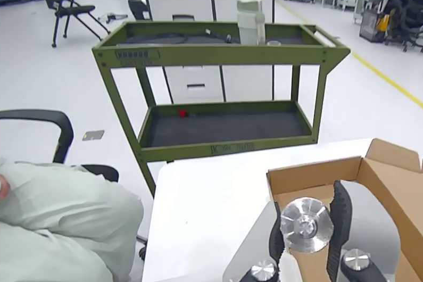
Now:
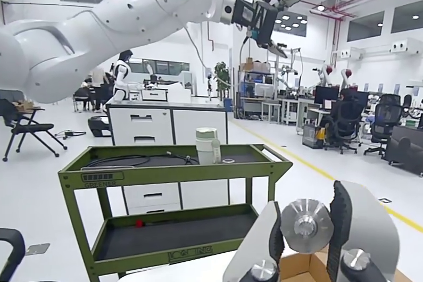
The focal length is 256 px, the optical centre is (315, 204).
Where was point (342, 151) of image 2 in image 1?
[406, 48]
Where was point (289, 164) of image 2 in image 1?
[345, 51]
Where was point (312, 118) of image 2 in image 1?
[374, 2]
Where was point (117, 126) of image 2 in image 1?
[154, 1]
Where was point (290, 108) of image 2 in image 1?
out of view
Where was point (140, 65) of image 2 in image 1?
out of view
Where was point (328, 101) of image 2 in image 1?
out of view
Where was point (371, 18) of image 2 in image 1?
out of view
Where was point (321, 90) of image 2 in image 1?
out of view
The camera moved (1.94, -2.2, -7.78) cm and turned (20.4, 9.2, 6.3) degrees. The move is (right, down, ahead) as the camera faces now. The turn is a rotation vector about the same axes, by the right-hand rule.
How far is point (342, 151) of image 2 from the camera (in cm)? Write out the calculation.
In image 1: (406, 48)
Lens distortion: too large to triangulate
Depth by eye ≈ 481.5 cm
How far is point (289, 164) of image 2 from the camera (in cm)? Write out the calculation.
In image 1: (345, 51)
Lens distortion: small
Corrected for the turn = (345, 51) rotated by (-20.4, -9.2, -6.3) degrees = (292, 157)
Parallax in y = 157 - 164 = -7 px, too small to triangulate
Depth by eye ≈ 100.1 cm
